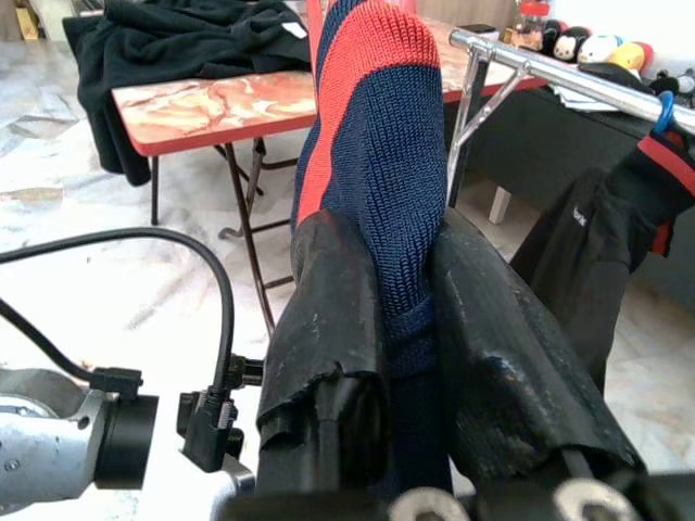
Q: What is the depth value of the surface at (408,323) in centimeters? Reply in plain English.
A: The surface at (408,323) appears at a camera distance of 7.1 centimeters.
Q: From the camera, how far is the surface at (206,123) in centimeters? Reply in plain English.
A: From the lens, the surface at (206,123) is about 61.0 centimeters away.
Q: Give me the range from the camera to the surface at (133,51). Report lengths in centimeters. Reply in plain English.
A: The z-distance from the camera to the surface at (133,51) is 77.0 centimeters.
